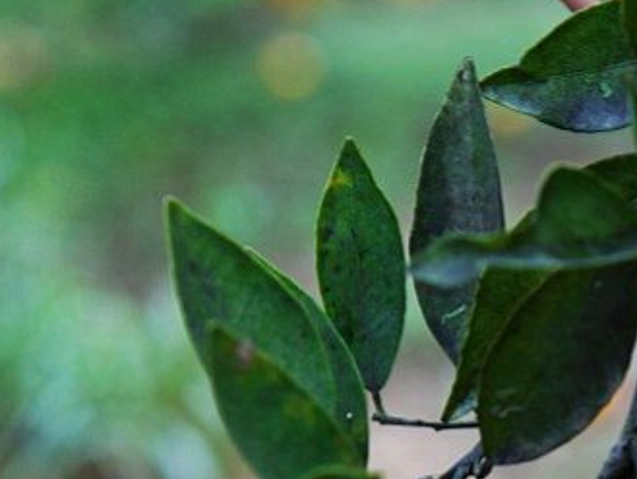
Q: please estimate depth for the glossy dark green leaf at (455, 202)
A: 63.3cm
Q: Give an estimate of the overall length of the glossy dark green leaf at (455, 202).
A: 5.8cm
